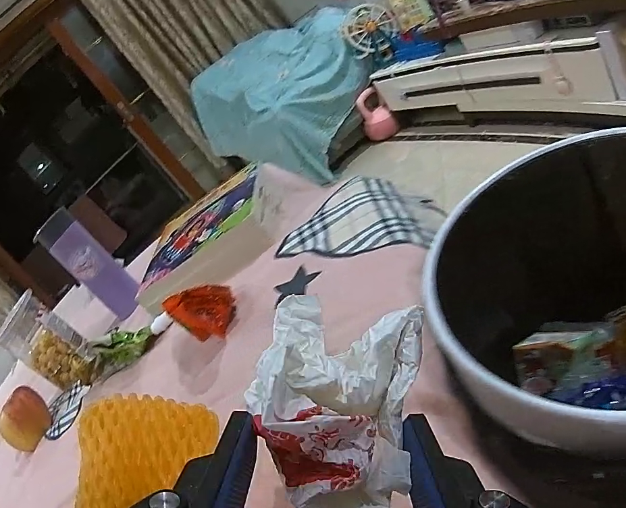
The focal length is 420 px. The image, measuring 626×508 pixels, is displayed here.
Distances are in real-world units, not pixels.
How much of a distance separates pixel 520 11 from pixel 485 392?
4.285 feet

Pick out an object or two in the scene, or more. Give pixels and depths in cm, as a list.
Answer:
- TV cabinet (553, 69): 101.0 cm
- bun (23, 416): 44.4 cm

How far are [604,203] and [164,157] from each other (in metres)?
2.787

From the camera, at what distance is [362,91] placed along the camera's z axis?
186.5cm

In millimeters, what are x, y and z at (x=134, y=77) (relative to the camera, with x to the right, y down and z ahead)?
(-1194, -1231, 2464)

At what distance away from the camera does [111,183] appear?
3.410 metres

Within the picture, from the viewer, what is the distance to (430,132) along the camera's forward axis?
173.3 centimetres

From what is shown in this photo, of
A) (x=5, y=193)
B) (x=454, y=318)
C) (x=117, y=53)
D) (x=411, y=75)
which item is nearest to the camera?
(x=454, y=318)

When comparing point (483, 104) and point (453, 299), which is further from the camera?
point (483, 104)

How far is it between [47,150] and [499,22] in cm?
330.9

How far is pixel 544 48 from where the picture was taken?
993 mm

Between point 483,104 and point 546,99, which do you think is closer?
point 546,99

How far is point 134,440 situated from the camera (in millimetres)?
158

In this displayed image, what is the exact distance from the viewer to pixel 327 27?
5.967 ft

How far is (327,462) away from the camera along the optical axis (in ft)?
0.311

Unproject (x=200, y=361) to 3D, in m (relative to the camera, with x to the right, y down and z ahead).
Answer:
(-0.099, 0.092, 0.345)

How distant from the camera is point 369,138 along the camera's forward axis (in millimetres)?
1998

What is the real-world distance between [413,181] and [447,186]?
0.177 metres
